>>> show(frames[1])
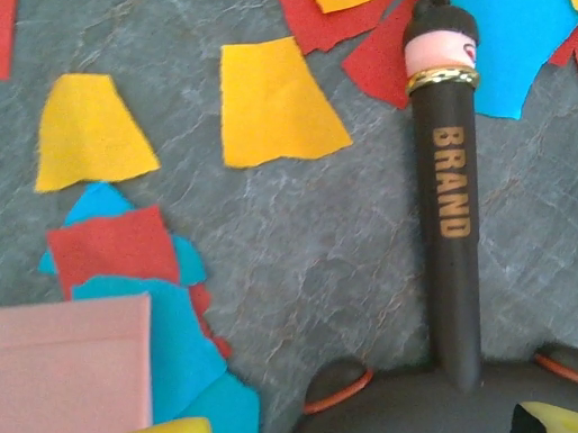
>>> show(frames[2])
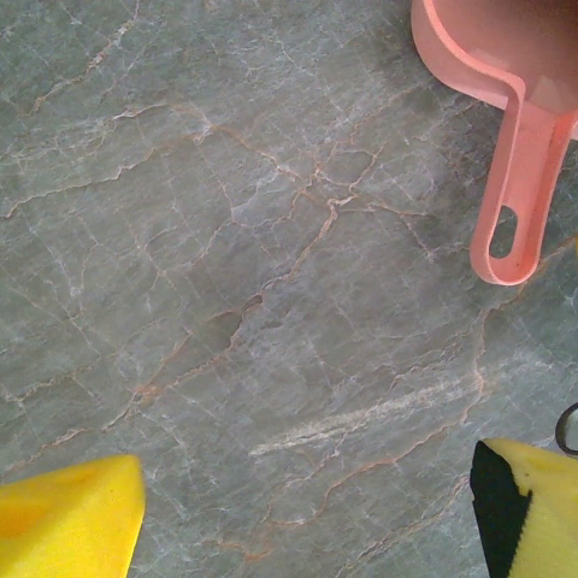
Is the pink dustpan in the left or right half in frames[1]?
left
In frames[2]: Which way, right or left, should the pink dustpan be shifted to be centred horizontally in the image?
left
